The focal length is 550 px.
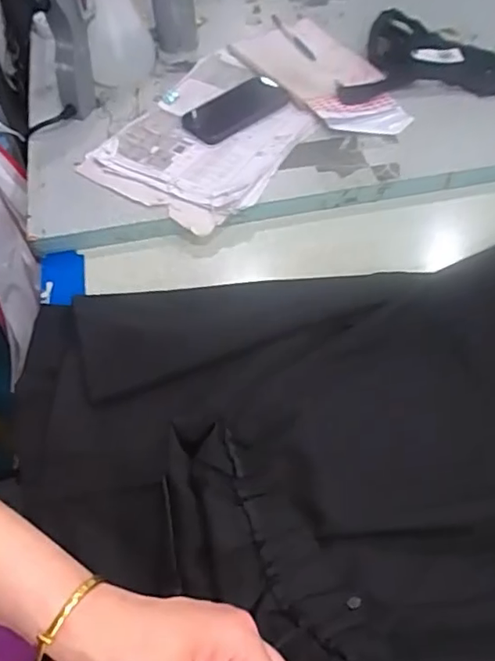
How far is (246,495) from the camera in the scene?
42.8 cm

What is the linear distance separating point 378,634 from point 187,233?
1.588 ft

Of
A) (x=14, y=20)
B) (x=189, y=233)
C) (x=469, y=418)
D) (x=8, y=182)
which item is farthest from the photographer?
(x=14, y=20)

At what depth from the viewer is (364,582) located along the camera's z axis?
1.345 feet

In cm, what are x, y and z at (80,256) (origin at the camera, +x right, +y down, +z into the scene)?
(-20.3, -8.9, 68.6)

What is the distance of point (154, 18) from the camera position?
3.076 feet

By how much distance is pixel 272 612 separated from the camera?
386mm

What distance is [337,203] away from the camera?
71.0 cm

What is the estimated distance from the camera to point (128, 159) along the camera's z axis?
743 mm

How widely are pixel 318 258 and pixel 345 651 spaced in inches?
18.69

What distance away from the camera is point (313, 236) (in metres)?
0.711

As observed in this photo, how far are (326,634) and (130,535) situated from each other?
176 millimetres

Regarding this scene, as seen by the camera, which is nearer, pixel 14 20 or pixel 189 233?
pixel 189 233

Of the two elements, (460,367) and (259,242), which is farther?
(259,242)

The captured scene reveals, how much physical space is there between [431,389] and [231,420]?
18.9 cm

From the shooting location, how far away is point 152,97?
32.89 inches

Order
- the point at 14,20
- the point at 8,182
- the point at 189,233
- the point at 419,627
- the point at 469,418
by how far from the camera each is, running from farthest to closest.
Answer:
the point at 14,20
the point at 8,182
the point at 189,233
the point at 469,418
the point at 419,627

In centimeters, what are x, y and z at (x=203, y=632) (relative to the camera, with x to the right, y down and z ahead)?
(-2.2, 14.9, 26.5)

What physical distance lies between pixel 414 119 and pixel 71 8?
46.9 cm

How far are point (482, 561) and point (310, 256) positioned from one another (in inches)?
16.22

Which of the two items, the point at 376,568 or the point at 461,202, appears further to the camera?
the point at 461,202

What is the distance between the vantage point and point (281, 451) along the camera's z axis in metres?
0.472

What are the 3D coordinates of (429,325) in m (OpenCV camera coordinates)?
(0.183, -0.004, 0.549)
